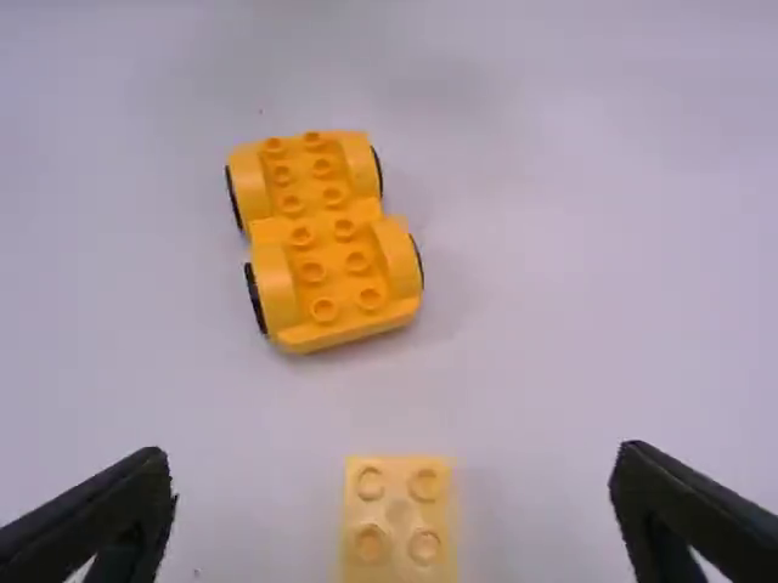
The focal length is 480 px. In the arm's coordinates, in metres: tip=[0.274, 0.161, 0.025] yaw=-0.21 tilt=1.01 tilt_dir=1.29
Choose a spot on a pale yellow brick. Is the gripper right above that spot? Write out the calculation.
Pale yellow brick: pixel (400, 519)
Where the gripper would land: (376, 508)
Offset right in the picture ≈ 0.007 m
Offset up in the picture ≈ -0.003 m
Picture right, in the arm's axes = (cos(yaw), sin(yaw)) = (cos(-0.21), sin(-0.21)) = (0.978, -0.208)
Picture up, in the arm's axes = (-sin(yaw), cos(yaw)) = (0.208, 0.978)
Move = offset right × picture right + offset up × picture up = 0.007 × (0.978, -0.208) + (-0.003) × (0.208, 0.978) = (0.006, -0.004) m
Goal = tip + move = (0.274, 0.161) + (0.006, -0.004) = (0.280, 0.157) m
Distance to move = √(0.006² + (-0.004)²) = 0.007 m
Lined up (within 0.02 m)? 0.007 < 0.02, so yes
